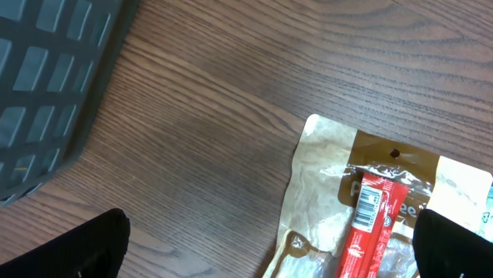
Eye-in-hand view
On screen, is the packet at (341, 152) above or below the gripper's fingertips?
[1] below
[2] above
[2]
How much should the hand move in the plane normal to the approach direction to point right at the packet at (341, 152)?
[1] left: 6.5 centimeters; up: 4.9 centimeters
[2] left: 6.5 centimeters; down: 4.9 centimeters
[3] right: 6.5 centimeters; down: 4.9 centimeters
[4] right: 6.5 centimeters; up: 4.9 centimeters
[3]
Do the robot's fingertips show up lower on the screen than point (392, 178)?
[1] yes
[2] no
[1]
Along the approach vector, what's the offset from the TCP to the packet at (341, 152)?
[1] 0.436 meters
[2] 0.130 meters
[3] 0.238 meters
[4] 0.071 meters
[2]
